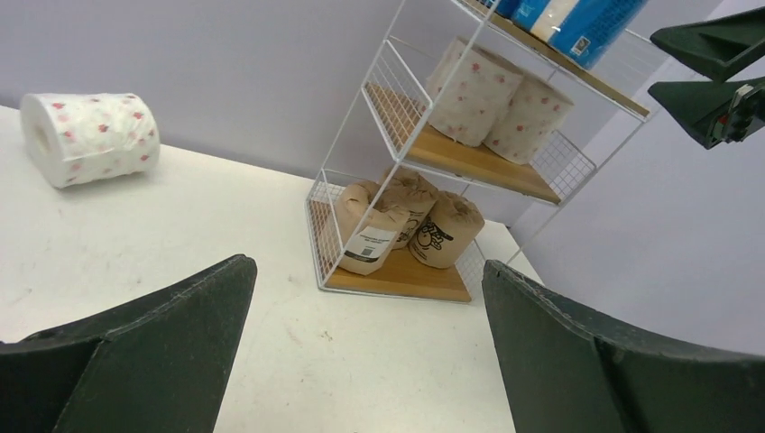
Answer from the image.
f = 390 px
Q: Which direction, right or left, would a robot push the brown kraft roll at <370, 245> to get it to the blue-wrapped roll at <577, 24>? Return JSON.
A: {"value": "right"}
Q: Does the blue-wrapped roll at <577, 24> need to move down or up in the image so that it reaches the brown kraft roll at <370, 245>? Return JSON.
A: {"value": "down"}
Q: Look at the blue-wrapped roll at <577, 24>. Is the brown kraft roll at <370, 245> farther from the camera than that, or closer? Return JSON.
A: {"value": "farther"}
